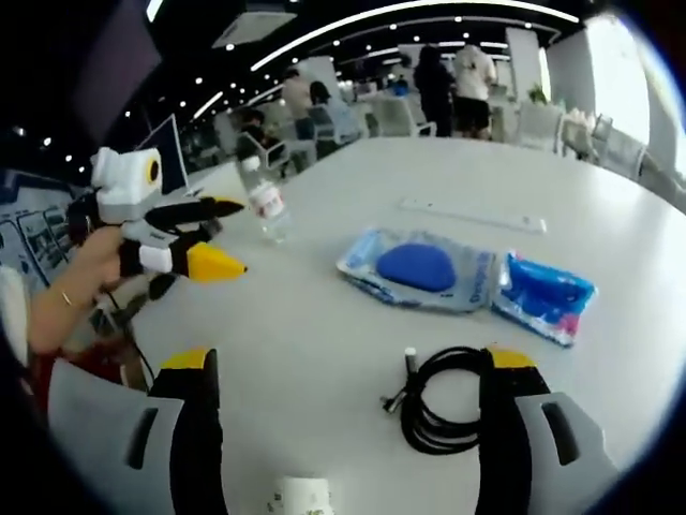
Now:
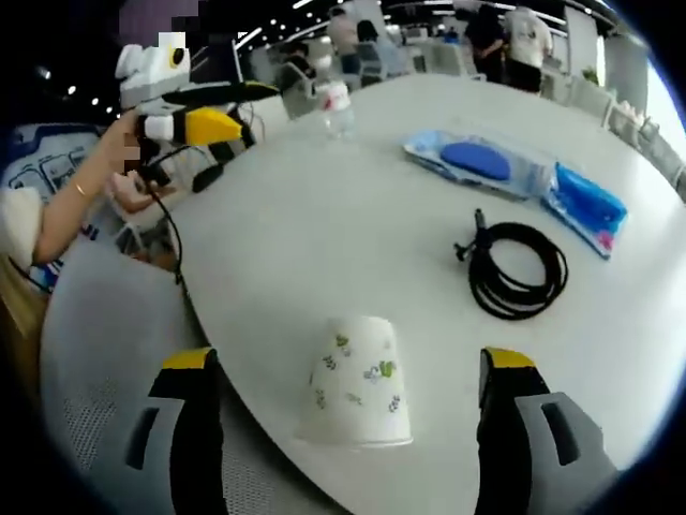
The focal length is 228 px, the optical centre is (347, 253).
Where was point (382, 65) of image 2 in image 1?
[334, 128]
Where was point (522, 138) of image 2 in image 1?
[472, 212]
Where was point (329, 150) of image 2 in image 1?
[268, 264]
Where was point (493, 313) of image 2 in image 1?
[429, 451]
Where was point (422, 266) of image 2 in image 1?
[354, 414]
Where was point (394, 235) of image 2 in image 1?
[327, 381]
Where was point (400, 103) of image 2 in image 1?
[342, 188]
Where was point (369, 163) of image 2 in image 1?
[304, 284]
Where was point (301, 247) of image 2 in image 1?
[245, 389]
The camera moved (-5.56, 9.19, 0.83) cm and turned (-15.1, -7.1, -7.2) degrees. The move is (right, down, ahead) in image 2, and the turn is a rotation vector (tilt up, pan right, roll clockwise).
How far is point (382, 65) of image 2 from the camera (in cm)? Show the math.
Match in image 1: (334, 128)
Lens distortion: too large to triangulate
Depth ≈ 190.6 cm
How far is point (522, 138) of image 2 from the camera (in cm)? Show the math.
Match in image 1: (472, 212)
Lens distortion: too large to triangulate
Depth ≈ 30.7 cm
